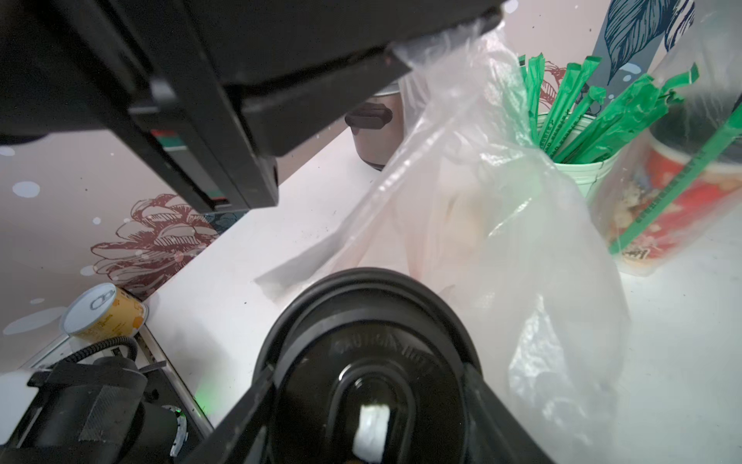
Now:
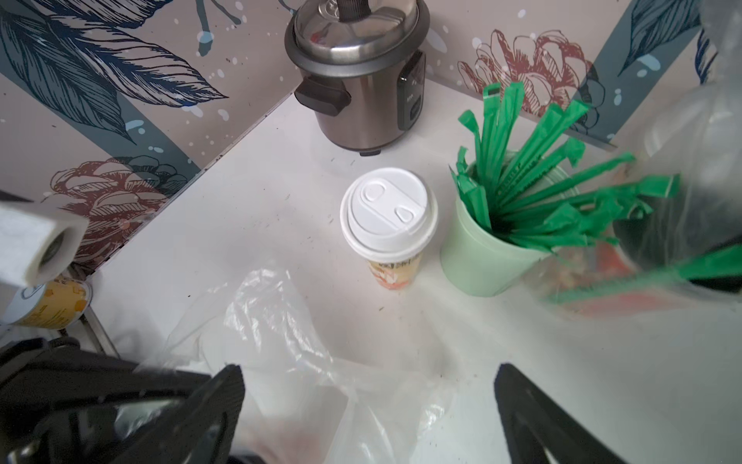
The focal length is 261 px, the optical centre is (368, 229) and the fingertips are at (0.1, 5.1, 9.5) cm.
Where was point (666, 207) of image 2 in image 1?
[694, 94]
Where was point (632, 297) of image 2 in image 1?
[697, 191]
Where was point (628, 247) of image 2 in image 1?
[673, 141]
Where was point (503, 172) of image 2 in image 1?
[539, 134]
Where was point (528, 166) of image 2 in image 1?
[559, 122]
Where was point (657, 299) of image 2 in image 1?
[720, 185]
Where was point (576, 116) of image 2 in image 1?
[590, 71]
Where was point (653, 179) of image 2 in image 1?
[674, 79]
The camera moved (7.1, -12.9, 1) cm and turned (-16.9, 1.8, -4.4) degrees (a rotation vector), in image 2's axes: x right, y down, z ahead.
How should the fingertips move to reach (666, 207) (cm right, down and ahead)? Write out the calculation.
Same point in image 1: (694, 94)
Lens distortion: small
Without the rotation = (694, 94) rotated by (16.9, -1.8, 4.4) degrees = (753, 18)
Disparity in y = 18 − 207 = -189 px
Pixels from centre = 18 − 229 = -211 px
Depth = (focal length × move down − pixels from centre × move ahead) / disparity = (261 × (-12.9) − (-211) × 1) / (-189) = (-3366.9 − (-211)) / (-189) = -3155.9 / (-189) = 16.7 cm
Right of the camera = (x − centre x) × depth / focal length = (666 − 368) × 16.7 / 261 = 19.1 cm
Down from the camera = (y − centre y) × depth / focal length = (207 − 229) × 16.7 / 261 = -1.4 cm
Offset = (right, down, depth) − fingertips = (19.1, -1.4, 16.7) − (0.1, 5.1, 9.5) = (19.0, -6.5, 7.2) cm
Is that point where the fingertips would close? no
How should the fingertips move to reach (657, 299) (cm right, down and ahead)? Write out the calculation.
Same point in image 1: (720, 185)
Lens distortion: small
Without the rotation = (720, 185) rotated by (16.9, -1.8, 4.4) degrees = (730, 132)
Disparity in y = 132 − 299 = -167 px
Pixels from centre = 132 − 229 = -97 px
Depth = (focal length × move down − pixels from centre × move ahead) / disparity = (261 × (-12.9) − (-97) × 1) / (-167) = (-3366.9 − (-97)) / (-167) = -3269.9 / (-167) = 19.6 cm
Right of the camera ≈ 21.8 cm
Down from the camera ≈ 5.0 cm
Offset = (right, down, depth) − fingertips = (21.8, 5.0, 19.6) − (0.1, 5.1, 9.5) = (21.7, -0.1, 10.1) cm
Is that point where the fingertips would close? no
